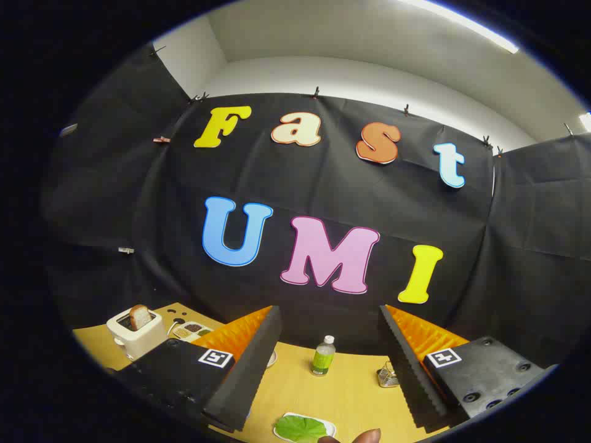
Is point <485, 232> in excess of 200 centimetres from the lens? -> No
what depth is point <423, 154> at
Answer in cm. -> 80.3 centimetres
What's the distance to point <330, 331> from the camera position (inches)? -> 29.0 inches
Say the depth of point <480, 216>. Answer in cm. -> 70.4 centimetres
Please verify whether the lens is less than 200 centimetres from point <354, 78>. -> Yes
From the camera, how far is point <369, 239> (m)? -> 0.756 metres
